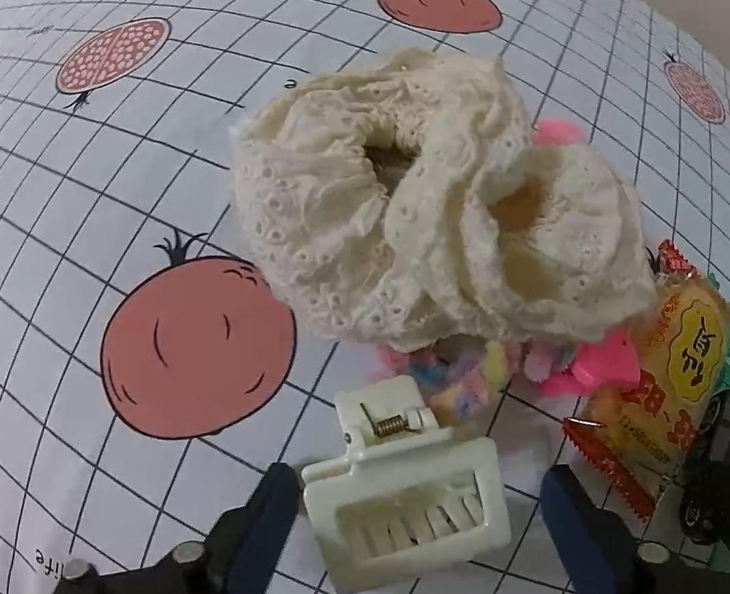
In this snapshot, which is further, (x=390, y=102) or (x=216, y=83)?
(x=216, y=83)

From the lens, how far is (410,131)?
0.363 feet

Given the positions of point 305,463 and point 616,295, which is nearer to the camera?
point 616,295

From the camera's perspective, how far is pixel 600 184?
95 mm

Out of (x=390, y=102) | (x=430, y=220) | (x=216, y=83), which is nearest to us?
(x=430, y=220)

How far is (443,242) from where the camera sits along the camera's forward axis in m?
0.082

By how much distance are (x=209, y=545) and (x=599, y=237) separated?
4.51 inches

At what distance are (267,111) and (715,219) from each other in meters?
0.233

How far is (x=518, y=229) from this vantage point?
0.091 metres

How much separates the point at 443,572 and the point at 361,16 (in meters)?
0.245

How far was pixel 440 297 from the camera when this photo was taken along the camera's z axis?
87mm

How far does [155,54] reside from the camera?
0.524 ft

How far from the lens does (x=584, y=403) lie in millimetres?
131

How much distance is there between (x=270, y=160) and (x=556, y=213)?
72mm

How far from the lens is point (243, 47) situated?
163 millimetres

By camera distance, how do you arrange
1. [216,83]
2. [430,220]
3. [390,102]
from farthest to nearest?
[216,83] > [390,102] > [430,220]

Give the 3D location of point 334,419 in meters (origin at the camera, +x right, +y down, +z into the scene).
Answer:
(-0.010, 0.037, 0.124)

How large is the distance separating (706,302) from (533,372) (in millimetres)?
89

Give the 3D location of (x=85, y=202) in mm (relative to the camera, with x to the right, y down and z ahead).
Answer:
(-113, -42, 136)

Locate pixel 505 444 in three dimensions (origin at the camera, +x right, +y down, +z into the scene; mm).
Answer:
(47, 49, 126)

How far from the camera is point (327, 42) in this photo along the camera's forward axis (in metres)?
0.168

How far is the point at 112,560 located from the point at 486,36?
285 millimetres

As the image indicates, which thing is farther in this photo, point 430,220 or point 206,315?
point 206,315
